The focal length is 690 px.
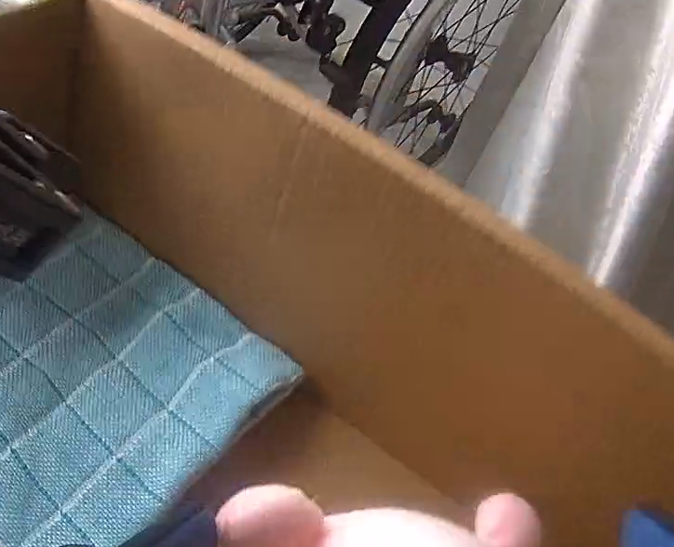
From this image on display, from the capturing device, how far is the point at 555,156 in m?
0.617

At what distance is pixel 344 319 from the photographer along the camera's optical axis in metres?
0.241

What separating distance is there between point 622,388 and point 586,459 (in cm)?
3.2

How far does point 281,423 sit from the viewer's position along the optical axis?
258 millimetres

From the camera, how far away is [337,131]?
210 millimetres

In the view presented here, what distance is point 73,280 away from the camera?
268 millimetres

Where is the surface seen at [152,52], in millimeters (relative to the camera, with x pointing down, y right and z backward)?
(-80, -67, -234)

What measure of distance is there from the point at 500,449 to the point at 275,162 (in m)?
0.123

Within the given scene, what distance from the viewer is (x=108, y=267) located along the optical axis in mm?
278

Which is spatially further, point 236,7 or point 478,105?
point 478,105

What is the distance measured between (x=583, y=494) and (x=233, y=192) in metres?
0.161

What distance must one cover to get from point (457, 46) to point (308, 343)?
2.627ft

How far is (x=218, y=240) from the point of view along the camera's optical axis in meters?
0.260

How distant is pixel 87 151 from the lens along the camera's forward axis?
28.0 centimetres

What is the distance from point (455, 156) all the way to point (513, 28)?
0.743 feet

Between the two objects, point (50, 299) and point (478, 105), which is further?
point (478, 105)

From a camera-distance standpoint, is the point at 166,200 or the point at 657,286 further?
the point at 657,286

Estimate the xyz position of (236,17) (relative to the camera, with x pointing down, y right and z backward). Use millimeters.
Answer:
(-270, -109, -688)

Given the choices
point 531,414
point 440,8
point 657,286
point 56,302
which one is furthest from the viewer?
point 440,8

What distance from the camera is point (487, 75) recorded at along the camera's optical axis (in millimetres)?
1032

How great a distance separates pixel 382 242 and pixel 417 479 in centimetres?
9.7

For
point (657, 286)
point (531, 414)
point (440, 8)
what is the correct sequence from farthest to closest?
point (440, 8), point (657, 286), point (531, 414)

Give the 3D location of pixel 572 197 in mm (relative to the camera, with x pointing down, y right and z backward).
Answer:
(-77, 226, -640)
